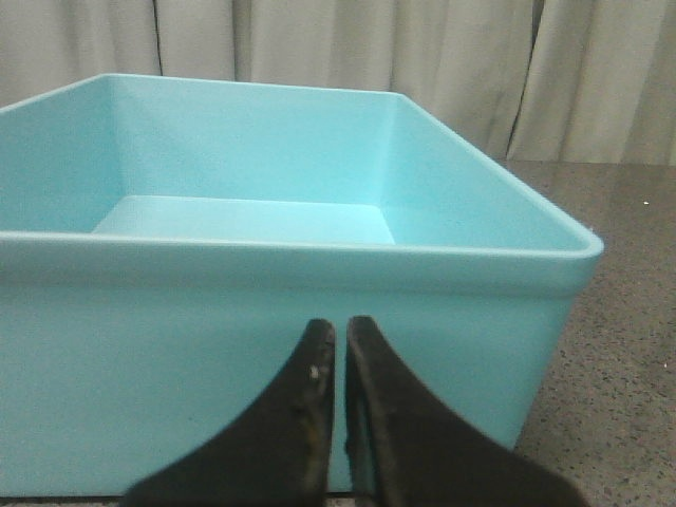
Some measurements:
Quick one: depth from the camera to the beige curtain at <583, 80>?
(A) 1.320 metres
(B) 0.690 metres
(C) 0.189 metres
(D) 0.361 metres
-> B
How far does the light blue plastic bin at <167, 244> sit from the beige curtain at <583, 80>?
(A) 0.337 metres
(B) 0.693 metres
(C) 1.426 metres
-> B
